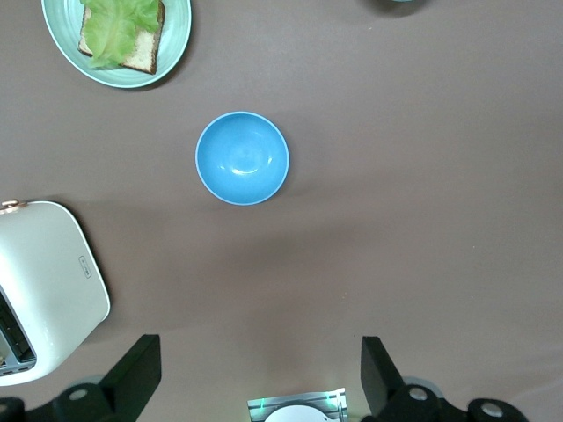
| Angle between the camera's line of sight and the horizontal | 74° |
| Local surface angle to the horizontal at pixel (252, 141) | 14° |
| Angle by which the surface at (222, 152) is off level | 27° |
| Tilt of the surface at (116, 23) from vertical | 82° |
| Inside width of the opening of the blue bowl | 12 cm |
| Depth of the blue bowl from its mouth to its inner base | 4 cm |
